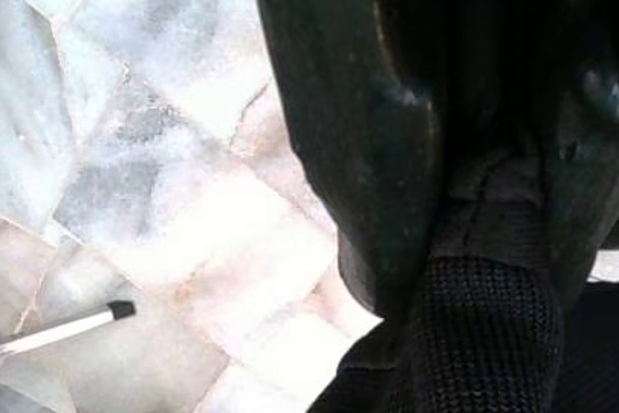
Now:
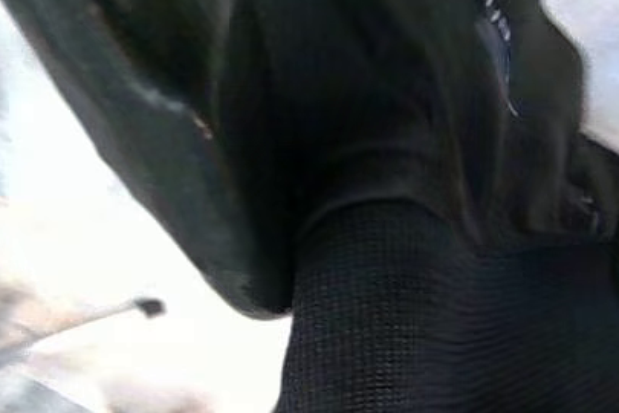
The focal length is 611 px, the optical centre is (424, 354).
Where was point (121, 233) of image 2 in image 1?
[91, 233]
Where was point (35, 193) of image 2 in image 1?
[1, 191]
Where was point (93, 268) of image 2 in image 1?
[62, 268]
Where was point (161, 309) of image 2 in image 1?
[133, 311]
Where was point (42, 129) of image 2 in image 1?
[8, 125]
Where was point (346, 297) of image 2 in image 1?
moved
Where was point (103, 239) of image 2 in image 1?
[72, 239]
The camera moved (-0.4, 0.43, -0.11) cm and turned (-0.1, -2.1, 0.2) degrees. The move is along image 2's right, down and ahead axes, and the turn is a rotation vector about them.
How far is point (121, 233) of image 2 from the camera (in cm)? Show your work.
In image 1: (91, 233)
Lens distortion: small
Without the rotation = (91, 233) rotated by (0.1, 2.1, -0.2) degrees = (119, 235)
Disparity in x = 119 - 121 = -2 px, too small to triangulate
Depth by eye ≈ 87.7 cm
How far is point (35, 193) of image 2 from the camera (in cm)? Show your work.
In image 1: (1, 191)
Lens distortion: small
Without the rotation = (1, 191) rotated by (0.1, 2.1, -0.2) degrees = (33, 195)
Disparity in x = 33 - 35 = -2 px, too small to triangulate
Depth by eye ≈ 87.3 cm
